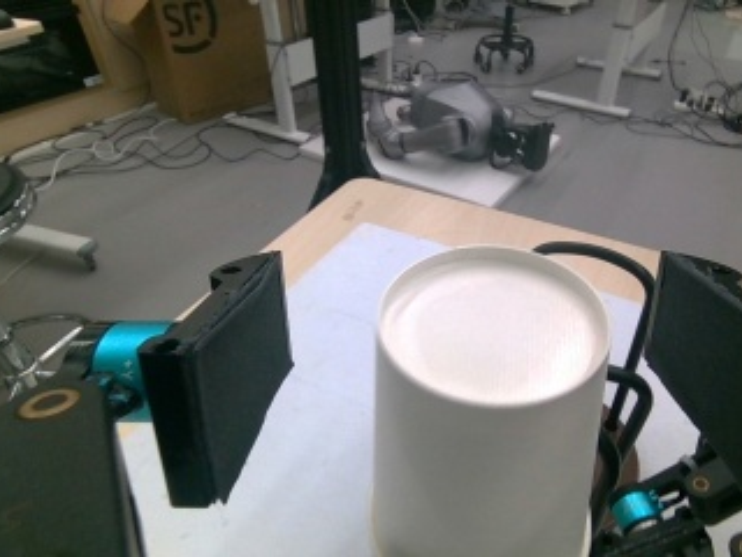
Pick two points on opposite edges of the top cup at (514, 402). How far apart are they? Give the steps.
Actual size ≈ 5.7 cm
Edges: (377, 399), (602, 405)
Size in pixels = sqrt((602 - 377)^2 + (405 - 399)^2) = 225 px
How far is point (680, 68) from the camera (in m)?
2.947
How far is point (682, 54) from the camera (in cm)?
314.5
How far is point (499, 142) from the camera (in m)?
1.862
